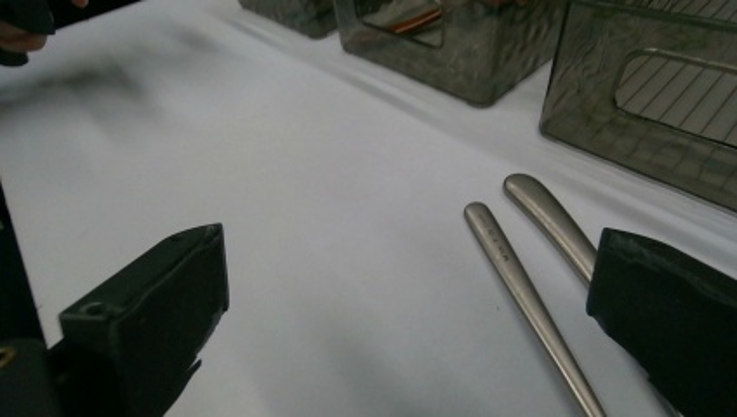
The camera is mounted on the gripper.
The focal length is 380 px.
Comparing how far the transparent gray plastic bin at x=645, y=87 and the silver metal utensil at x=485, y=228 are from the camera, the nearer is the silver metal utensil.
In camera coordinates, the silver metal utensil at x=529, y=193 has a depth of 18.8 cm.
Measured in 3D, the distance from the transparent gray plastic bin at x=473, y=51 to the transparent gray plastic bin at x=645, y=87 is 11.5 cm.
